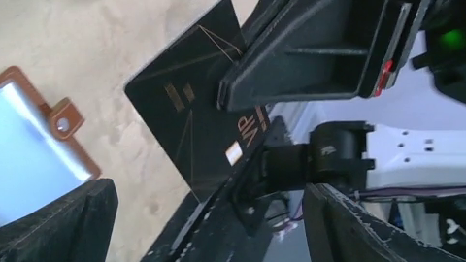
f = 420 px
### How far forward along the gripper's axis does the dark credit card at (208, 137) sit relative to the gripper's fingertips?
3.3cm

